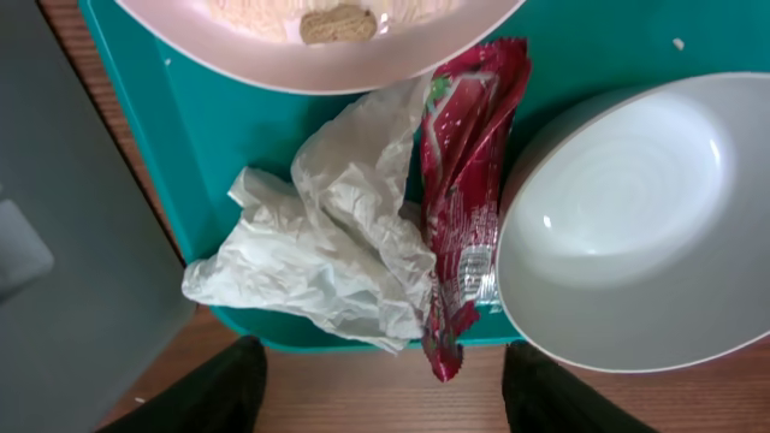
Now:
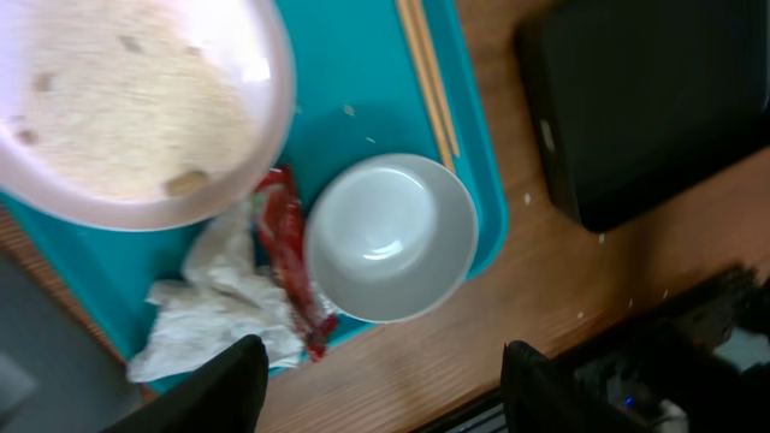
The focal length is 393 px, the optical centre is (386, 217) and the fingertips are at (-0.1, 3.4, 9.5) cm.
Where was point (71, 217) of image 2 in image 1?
[152, 24]
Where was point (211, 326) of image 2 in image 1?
[304, 262]
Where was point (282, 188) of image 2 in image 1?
[491, 81]
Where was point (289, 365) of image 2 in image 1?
[388, 348]
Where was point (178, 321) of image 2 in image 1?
[261, 240]
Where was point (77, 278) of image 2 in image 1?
[145, 127]
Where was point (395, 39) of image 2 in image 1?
out of view
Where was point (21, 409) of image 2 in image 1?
[22, 290]
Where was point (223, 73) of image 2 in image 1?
out of view
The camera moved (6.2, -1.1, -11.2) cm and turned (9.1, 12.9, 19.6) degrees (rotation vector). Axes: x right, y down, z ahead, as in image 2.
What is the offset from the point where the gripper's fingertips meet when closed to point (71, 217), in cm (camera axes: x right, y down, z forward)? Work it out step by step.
Same point in image 1: (152, 24)
Lens distortion: small
Corrected for the turn = (152, 24) rotated by (-9.1, -12.9, -19.6) degrees = (-23, 182)
Disparity in x = -23 - 71 = -94 px
Pixels from centre = -23 - 386 = -409 px
Depth = (focal length * move right - pixels from centre * move ahead) / disparity = (393 * 6.2 - (-409) * (-11.2)) / (-94) = (2436.6 - 4580.8) / (-94) = -2144.2 / (-94) = 22.8 cm
Right of the camera ≈ -18.5 cm
Down from the camera ≈ 0.0 cm
From the fingertips = (right, down, depth) - fingertips = (-18.5, 0.0, 22.8) - (-0.1, 3.4, 9.5) = (-18.4, -3.4, 13.3) cm
Between the fingers? no
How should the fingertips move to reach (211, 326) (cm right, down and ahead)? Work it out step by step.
Same point in image 1: (304, 262)
Lens distortion: small
Corrected for the turn = (304, 262) rotated by (-9.1, -12.9, -19.6) degrees = (236, 376)
Disparity in y = 376 - 326 = 50 px
Pixels from centre = 376 - 217 = 159 px
Depth = (focal length * move down - pixels from centre * move ahead) / disparity = (393 * (-1.1) - 159 * (-11.2)) / 50 = (-432.3 - (-1780.8)) / 50 = 1348.5 / 50 = 27.0 cm
Right of the camera = (x - centre x) * depth / focal length = (211 - 386) * 27.0 / 393 = -12.0 cm
Down from the camera = (y - centre y) * depth / focal length = (326 - 217) * 27.0 / 393 = 7.5 cm
From the fingertips = (right, down, depth) - fingertips = (-12.0, 7.5, 27.0) - (-0.1, 3.4, 9.5) = (-11.9, 4.1, 17.5) cm
Between the fingers? no
